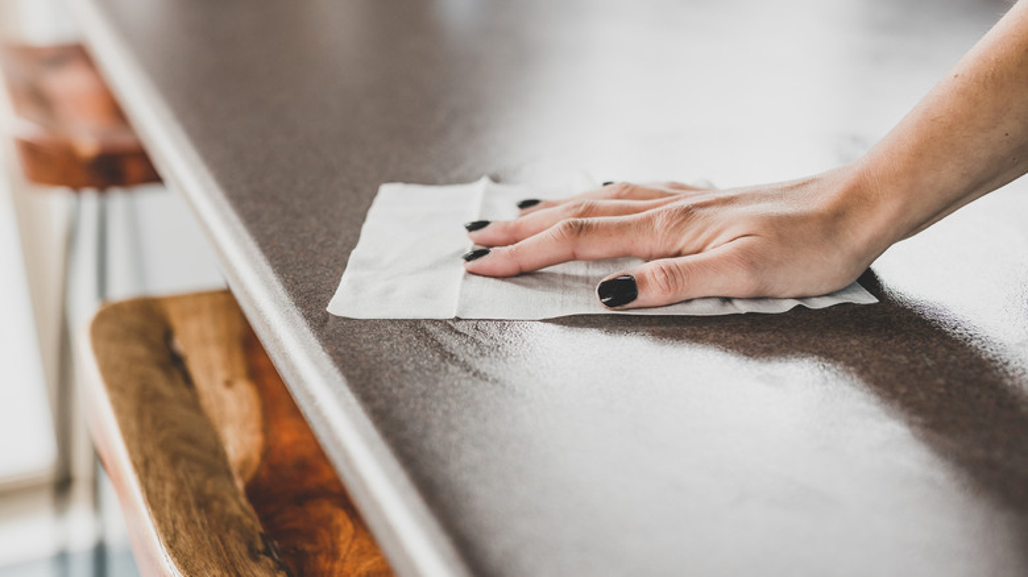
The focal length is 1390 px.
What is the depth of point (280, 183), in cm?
65.3
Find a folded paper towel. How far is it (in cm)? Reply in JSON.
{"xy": [443, 285], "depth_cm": 55.4}
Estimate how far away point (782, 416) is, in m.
0.47
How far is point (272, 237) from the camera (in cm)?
59.3
